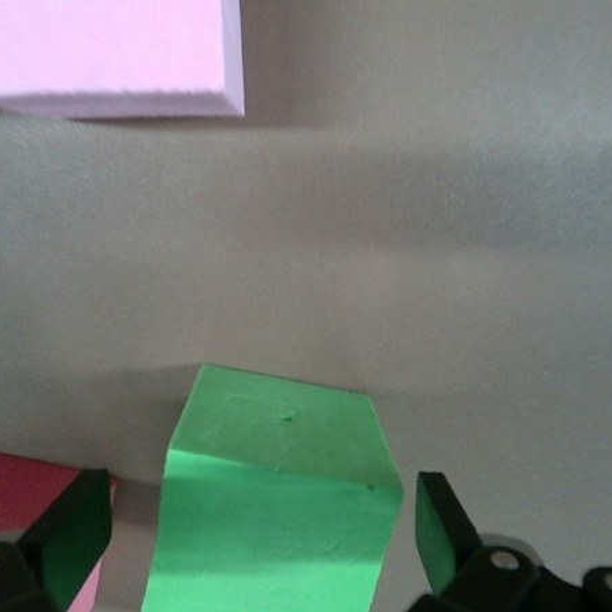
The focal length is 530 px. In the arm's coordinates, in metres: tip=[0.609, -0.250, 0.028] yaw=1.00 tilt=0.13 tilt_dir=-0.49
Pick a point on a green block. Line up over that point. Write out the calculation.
Green block: at (281, 493)
Where the gripper would land: (262, 502)
Offset right in the picture ≈ 0.007 m
Offset up in the picture ≈ 0.020 m
Picture right, in the arm's axes = (cos(yaw), sin(yaw)) = (cos(1.00), sin(1.00)) = (0.540, 0.841)
Picture up, in the arm's axes = (-sin(yaw), cos(yaw)) = (-0.841, 0.540)
Move = offset right · picture right + offset up · picture up = 0.007 · (0.540, 0.841) + 0.020 · (-0.841, 0.540) = (-0.013, 0.017) m
Goal = tip + move = (0.609, -0.250) + (-0.013, 0.017) = (0.596, -0.233) m
Distance to move = √((-0.013)² + 0.017²) = 0.021 m
Lined up before the move (within 0.02 m)? 0.021 ≥ 0.02, so no
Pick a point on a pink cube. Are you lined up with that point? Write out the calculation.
Pink cube: at (43, 41)
Where the gripper would land: (262, 502)
Offset right in the picture ≈ -0.040 m
Offset up in the picture ≈ 0.125 m
Picture right, in the arm's axes = (cos(yaw), sin(yaw)) = (cos(1.00), sin(1.00)) = (0.540, 0.841)
Picture up, in the arm's axes = (-sin(yaw), cos(yaw)) = (-0.841, 0.540)
Move = offset right · picture right + offset up · picture up = -0.040 · (0.540, 0.841) + 0.125 · (-0.841, 0.540) = (-0.127, 0.034) m
Goal = tip + move = (0.609, -0.250) + (-0.127, 0.034) = (0.482, -0.216) m
Distance to move = √((-0.127)² + 0.034²) = 0.131 m
Lined up (within 0.02 m)? 0.131 ≥ 0.02, so no
